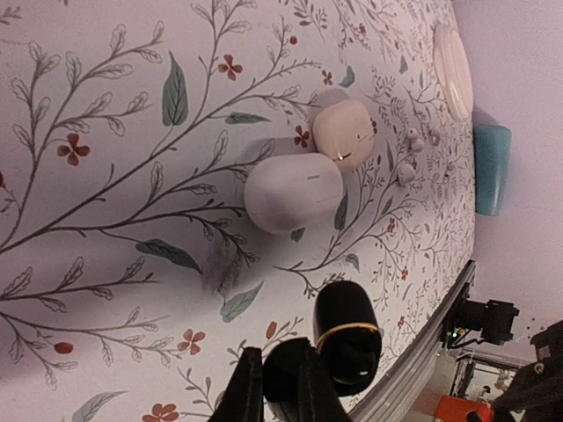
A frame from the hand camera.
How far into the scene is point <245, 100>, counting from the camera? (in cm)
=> The depth is 15.0cm.
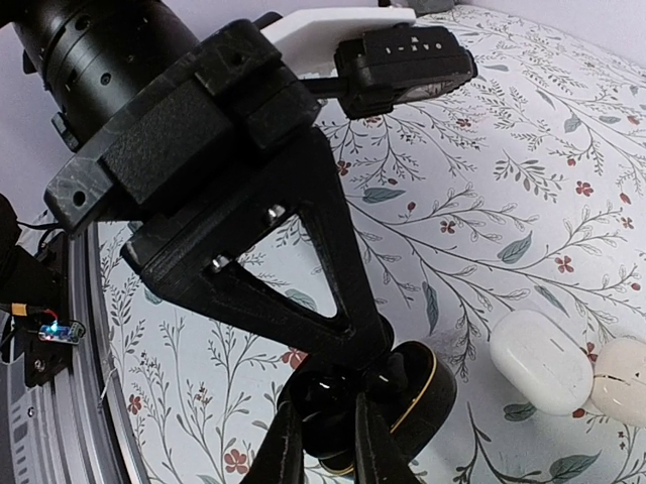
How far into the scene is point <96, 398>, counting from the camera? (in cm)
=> The depth is 21.3cm.
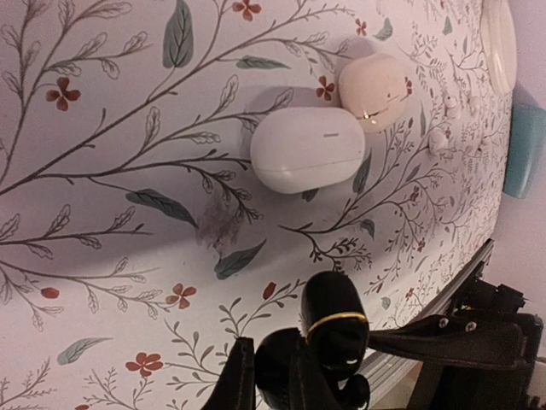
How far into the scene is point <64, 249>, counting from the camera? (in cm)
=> The depth is 9.5cm.
